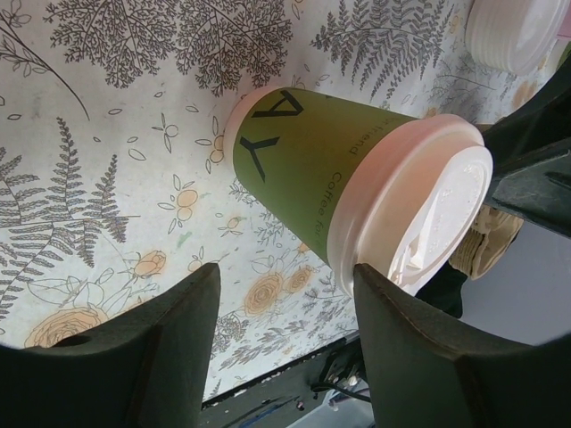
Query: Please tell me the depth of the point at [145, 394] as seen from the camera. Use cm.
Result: 7.3 cm
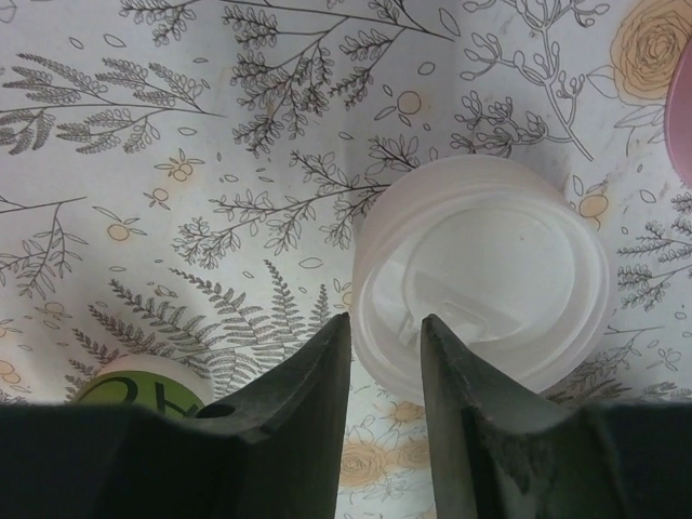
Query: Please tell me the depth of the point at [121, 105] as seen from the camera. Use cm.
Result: 18.3 cm
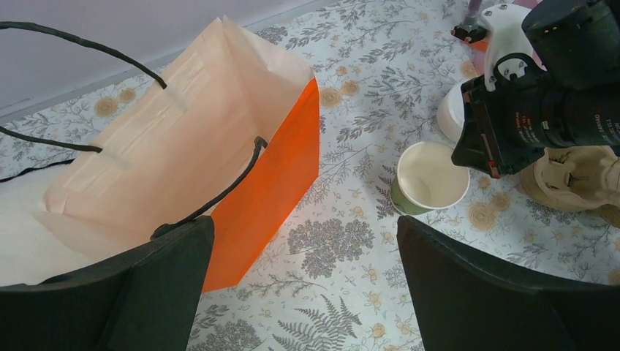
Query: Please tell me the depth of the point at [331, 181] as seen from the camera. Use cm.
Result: 50.7 cm
